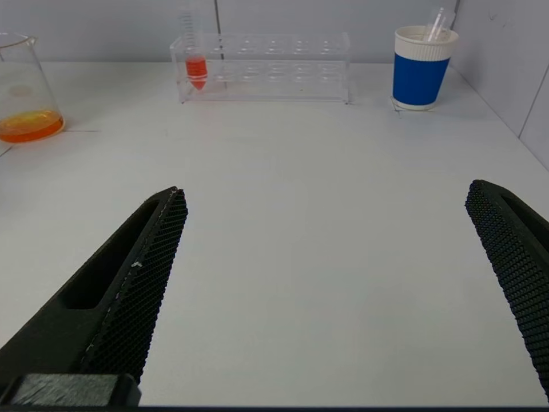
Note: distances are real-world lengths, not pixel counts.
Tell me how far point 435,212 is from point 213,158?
0.769 feet

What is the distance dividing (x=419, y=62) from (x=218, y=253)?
0.340 m

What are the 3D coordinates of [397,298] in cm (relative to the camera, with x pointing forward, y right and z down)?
(25.5, 8.6, 6.5)

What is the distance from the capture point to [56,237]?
320 millimetres

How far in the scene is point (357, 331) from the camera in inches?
9.34

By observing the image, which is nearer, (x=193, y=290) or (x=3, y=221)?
(x=193, y=290)

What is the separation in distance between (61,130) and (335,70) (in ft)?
1.293

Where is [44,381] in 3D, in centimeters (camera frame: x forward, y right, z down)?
(6.4, -3.8, 2.9)

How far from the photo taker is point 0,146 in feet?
1.470

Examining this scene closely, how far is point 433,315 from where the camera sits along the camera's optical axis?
24.3cm

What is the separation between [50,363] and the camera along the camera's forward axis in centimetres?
6.8

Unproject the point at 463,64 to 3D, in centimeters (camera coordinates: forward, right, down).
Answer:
(58.4, 30.6, -22.9)

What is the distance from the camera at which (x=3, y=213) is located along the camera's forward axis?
0.349 metres

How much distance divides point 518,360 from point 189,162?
33.6 cm

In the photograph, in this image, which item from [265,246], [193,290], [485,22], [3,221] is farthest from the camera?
[485,22]

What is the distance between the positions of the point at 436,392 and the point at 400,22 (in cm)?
60.0

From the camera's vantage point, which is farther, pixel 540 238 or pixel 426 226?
pixel 426 226

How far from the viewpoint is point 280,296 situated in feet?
0.860

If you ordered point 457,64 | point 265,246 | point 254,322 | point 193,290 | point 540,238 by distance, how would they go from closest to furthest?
1. point 540,238
2. point 254,322
3. point 193,290
4. point 265,246
5. point 457,64

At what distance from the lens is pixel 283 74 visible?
57.6 cm

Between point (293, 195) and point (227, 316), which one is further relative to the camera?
point (293, 195)

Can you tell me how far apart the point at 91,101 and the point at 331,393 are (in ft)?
1.686

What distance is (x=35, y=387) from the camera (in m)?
0.063
